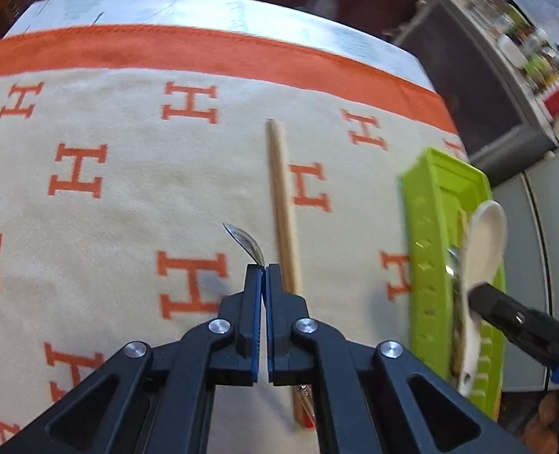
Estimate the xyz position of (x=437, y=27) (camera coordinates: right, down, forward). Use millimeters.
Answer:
(530, -618, 596)

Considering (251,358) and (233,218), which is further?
(233,218)

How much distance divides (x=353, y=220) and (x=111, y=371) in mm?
201

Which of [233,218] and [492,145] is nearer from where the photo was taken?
[233,218]

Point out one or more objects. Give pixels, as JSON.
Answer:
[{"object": "metal spoon", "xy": [246, 242]}]

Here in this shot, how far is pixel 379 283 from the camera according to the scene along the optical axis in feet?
0.70

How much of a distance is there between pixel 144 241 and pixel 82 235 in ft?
0.15

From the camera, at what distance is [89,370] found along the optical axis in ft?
0.41

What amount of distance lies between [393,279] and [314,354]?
17.1cm

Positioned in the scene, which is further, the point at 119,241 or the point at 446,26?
the point at 446,26

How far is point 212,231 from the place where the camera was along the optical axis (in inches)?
7.06

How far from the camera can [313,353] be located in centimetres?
7.4

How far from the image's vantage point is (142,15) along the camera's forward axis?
0.709 ft

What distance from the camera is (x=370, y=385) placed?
0.225ft

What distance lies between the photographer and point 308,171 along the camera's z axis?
220 mm

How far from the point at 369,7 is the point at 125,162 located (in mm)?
967

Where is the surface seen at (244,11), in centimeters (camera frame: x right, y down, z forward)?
(-4.2, -27.6, 27.1)

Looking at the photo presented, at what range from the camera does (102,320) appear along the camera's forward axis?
0.450ft
